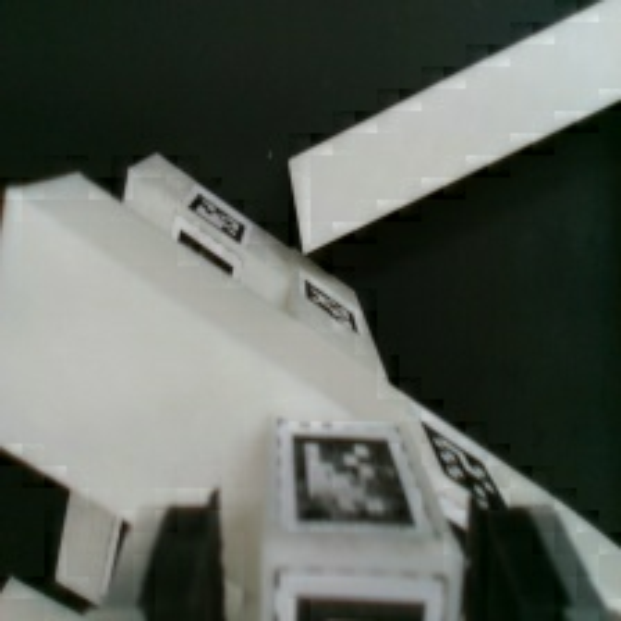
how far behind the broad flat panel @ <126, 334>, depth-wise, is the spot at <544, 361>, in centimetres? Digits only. 10.1
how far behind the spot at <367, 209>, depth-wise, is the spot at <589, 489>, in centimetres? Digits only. 4.7
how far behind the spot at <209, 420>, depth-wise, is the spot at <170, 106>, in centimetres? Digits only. 8.3
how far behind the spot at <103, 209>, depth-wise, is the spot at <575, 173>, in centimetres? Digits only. 9.0
